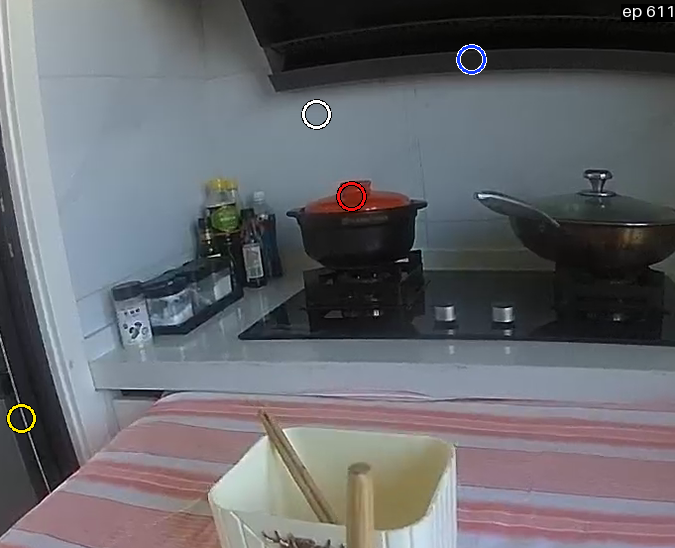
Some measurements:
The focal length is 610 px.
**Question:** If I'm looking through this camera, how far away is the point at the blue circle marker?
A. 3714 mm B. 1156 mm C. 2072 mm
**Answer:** B.

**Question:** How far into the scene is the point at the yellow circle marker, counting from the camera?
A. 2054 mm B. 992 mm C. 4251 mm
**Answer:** B.

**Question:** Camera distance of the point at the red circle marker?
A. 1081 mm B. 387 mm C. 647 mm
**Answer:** A.

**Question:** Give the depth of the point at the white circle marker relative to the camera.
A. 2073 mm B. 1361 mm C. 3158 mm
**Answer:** B.

